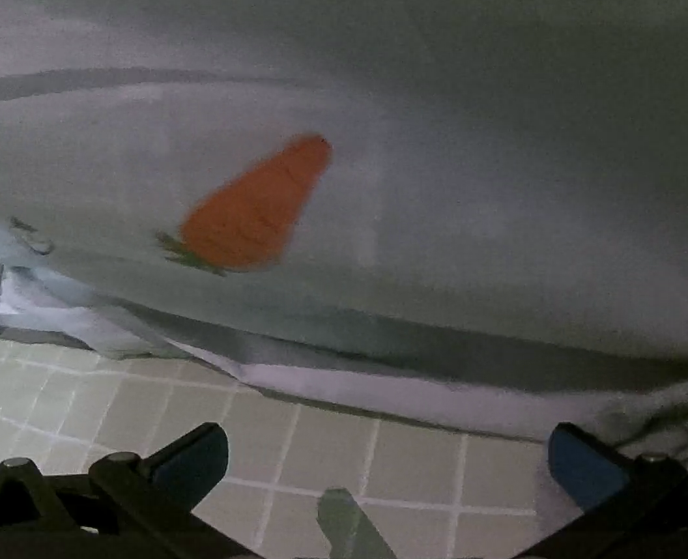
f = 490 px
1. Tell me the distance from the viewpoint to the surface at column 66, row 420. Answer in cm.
25.1
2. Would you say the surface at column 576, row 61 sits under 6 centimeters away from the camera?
no
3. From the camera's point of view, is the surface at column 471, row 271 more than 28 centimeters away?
no
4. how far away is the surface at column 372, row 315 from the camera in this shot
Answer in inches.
6.8
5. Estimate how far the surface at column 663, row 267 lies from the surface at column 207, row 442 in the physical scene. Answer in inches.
5.7
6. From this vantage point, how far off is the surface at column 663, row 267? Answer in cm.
12.8
